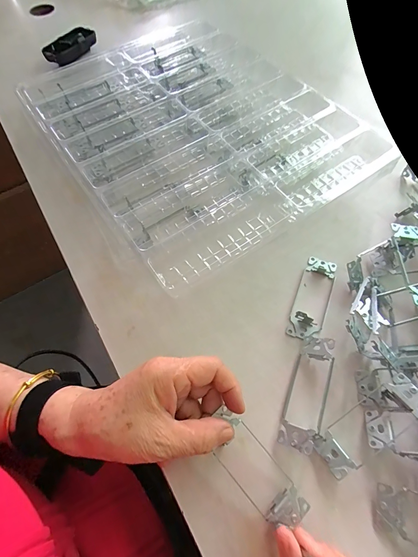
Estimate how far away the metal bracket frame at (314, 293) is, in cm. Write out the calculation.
Edge pixels: (324, 260), (300, 339)
Physical span ≈ 9.3 cm
Span in pixels = sqrt((324 - 300)^2 + (339 - 260)^2) = 83 px
Focal length ≈ 280 px
Depth = focal length * physical span / span in pixels = 280 * 9.3 / 83 = 31.4 cm
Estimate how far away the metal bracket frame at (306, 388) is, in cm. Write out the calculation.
Edge pixels: (317, 336), (299, 451)
Physical span ≈ 11.1 cm
Span in pixels = sqrt((317 - 299)^2 + (451 - 336)^2) = 116 px
Depth = focal length * physical span / span in pixels = 280 * 11.1 / 116 = 26.8 cm
